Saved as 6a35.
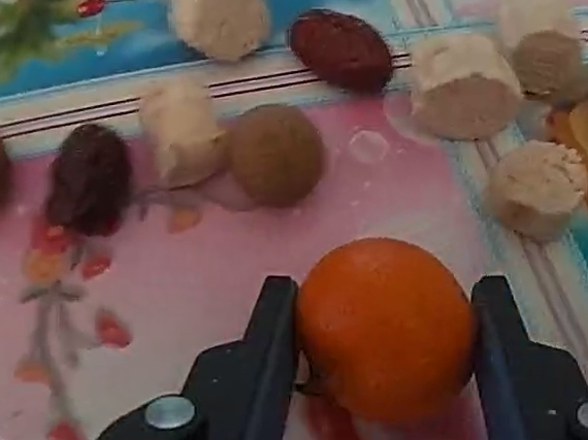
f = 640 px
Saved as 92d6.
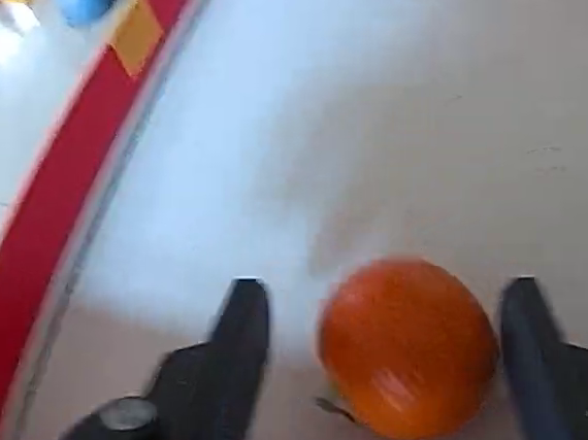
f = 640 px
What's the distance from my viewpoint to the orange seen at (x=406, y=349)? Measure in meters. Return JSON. {"result_m": 0.102}
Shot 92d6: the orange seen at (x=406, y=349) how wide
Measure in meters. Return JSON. {"result_m": 0.031}
